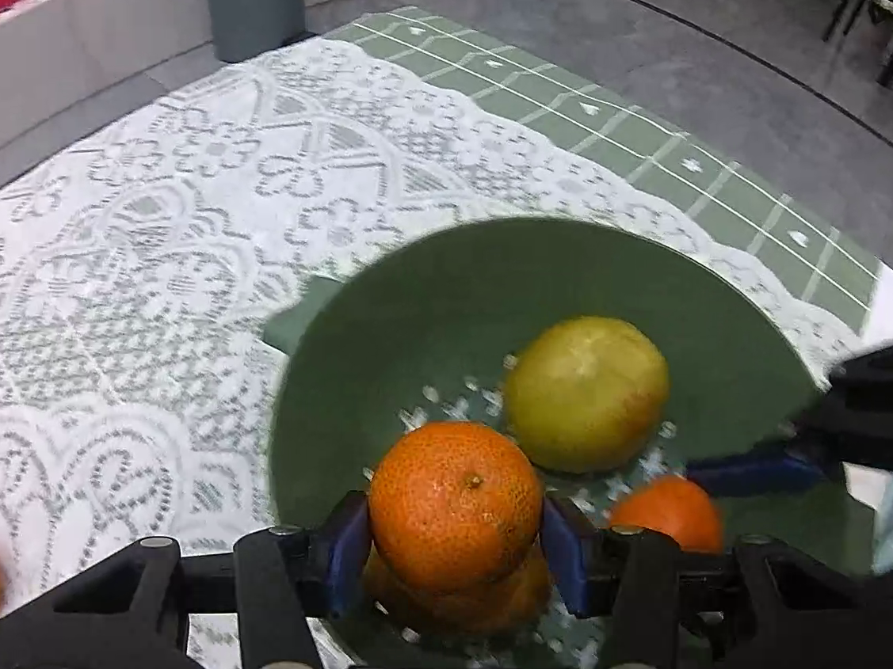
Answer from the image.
### Before the grasp: does the large yellow-green fruit located at x=584, y=396 fit within a 90 mm grip aperture?
yep

### Give the 3D distance separating the large yellow-green fruit located at x=584, y=396 and the green bowl located at x=390, y=349. No need to be exact.
77 mm

